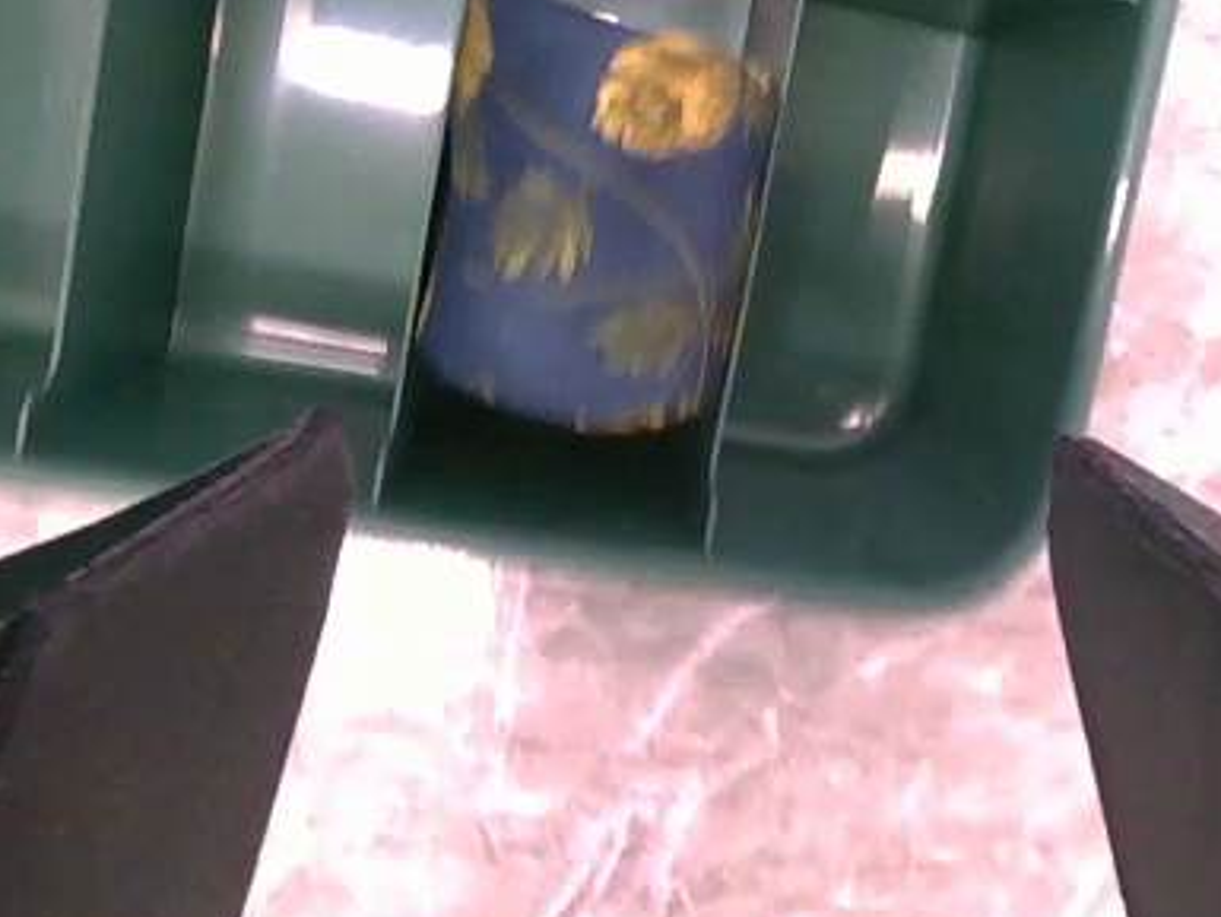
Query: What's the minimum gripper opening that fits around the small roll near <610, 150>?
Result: 51mm
